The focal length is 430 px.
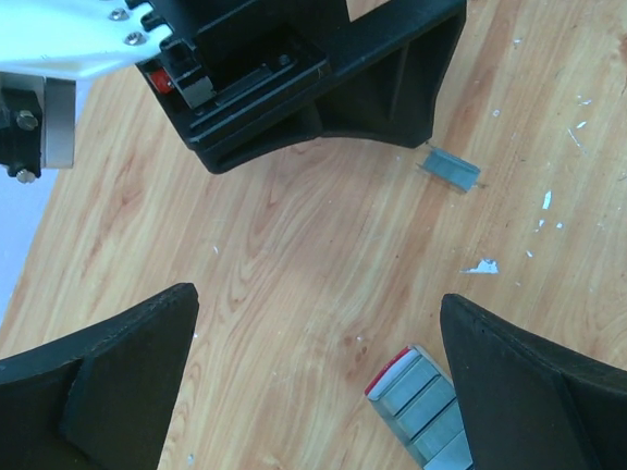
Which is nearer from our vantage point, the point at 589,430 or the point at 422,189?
the point at 589,430

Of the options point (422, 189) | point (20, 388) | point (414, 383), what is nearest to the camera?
point (20, 388)

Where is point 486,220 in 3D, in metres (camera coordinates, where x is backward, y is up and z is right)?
(-0.211, 0.007, 0.086)

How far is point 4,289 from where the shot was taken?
49.2 centimetres

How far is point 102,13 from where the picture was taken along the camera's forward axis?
139 mm

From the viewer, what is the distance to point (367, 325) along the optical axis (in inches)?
9.29

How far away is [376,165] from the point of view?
255 mm

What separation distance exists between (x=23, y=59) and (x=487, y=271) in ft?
0.652

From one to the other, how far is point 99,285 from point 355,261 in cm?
27.1

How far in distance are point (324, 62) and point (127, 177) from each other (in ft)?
1.098

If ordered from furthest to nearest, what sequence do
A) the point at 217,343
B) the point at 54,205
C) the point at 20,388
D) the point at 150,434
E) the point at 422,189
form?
the point at 54,205, the point at 217,343, the point at 422,189, the point at 150,434, the point at 20,388

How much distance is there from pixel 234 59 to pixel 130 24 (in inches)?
1.38

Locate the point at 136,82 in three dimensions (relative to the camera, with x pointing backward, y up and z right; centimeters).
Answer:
(-43.6, 15.6, -18.0)

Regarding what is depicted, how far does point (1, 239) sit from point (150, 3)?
0.454m

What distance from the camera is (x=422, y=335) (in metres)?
0.217

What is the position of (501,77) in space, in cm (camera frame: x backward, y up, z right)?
(-22.2, 8.3, 9.9)

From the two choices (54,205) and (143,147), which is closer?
(143,147)

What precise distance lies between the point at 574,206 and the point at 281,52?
147 millimetres

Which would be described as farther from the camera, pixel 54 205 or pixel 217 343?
pixel 54 205

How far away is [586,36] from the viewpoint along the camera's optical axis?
0.666 feet

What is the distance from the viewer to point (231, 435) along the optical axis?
0.273 meters

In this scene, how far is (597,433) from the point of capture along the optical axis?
0.207 feet

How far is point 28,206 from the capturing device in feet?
1.587
